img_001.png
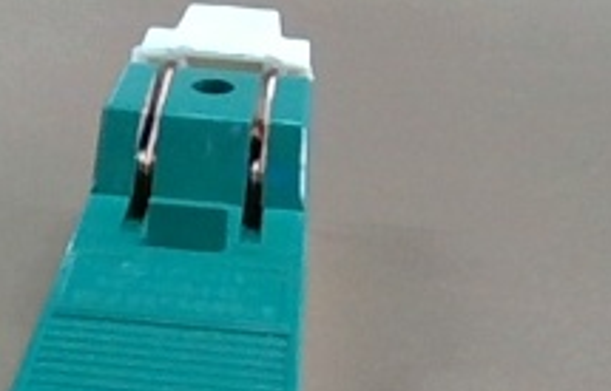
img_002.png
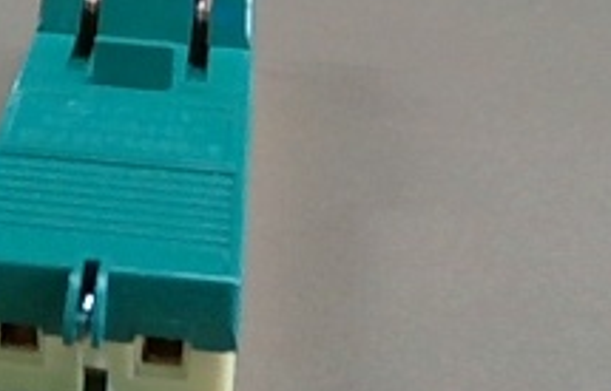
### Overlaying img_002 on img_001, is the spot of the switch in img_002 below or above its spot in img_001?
Above.

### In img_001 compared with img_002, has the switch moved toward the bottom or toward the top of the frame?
Toward the bottom.

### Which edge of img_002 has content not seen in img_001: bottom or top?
Bottom.

